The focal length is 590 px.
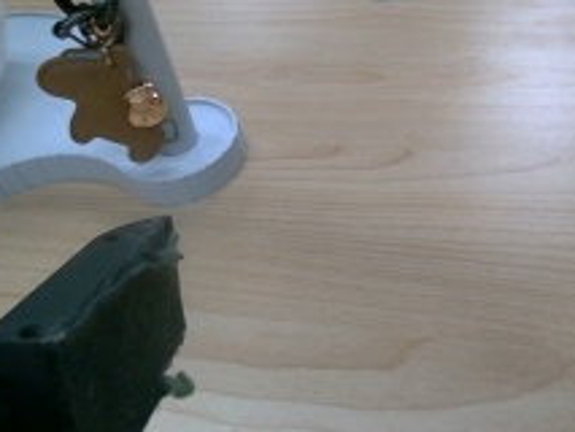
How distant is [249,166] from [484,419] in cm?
15.4

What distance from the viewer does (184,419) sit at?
200mm

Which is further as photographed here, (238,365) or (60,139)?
(60,139)

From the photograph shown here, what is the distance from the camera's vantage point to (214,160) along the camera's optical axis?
26.2 centimetres

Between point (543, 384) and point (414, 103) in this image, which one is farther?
point (414, 103)

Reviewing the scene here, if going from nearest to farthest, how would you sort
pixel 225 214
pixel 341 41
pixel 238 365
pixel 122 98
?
pixel 238 365
pixel 122 98
pixel 225 214
pixel 341 41

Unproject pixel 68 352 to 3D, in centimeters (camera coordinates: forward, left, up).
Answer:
(6.8, 2.4, -1.5)

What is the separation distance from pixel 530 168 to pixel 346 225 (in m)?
0.085

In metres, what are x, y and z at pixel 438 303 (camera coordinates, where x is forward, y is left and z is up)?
(0.209, -0.055, -0.032)

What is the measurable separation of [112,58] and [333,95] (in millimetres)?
117

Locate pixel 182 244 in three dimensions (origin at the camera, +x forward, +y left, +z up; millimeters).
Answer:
(252, 43, -12)

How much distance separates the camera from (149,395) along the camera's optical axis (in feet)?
0.283

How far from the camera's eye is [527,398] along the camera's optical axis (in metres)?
0.180

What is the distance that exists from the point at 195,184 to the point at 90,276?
0.185m

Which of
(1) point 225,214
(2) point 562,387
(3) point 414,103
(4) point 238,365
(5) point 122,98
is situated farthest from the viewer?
(3) point 414,103

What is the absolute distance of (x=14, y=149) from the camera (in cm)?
29.4

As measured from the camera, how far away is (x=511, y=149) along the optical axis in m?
0.255

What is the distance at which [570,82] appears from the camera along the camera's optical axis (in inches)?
10.97

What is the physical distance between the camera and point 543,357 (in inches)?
7.39

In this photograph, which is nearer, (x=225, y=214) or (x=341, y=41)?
(x=225, y=214)

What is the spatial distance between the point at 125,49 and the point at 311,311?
120 millimetres

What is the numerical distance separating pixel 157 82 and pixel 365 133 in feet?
0.317

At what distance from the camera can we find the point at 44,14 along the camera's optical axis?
387 mm
